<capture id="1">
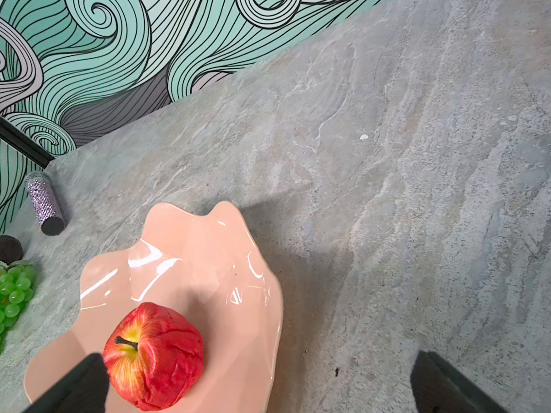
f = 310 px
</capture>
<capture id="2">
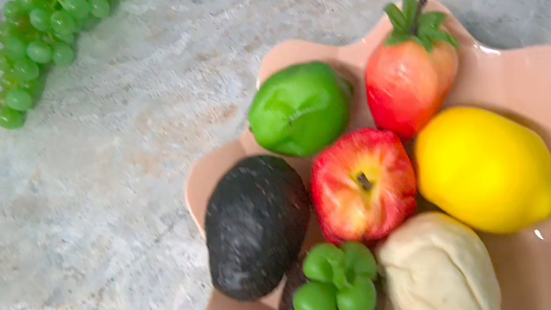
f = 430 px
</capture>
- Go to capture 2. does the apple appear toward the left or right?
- Right
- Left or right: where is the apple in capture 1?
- Left
